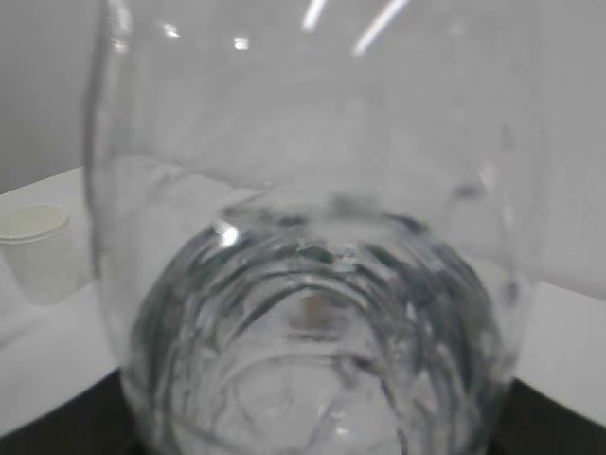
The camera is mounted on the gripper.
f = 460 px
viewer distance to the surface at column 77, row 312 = 463 millimeters.
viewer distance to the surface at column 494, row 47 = 441 millimeters.
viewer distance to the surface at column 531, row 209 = 481 millimeters.
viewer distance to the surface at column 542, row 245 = 499 millimeters.
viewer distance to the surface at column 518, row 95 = 447 millimeters.
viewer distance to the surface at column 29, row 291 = 464 millimeters.
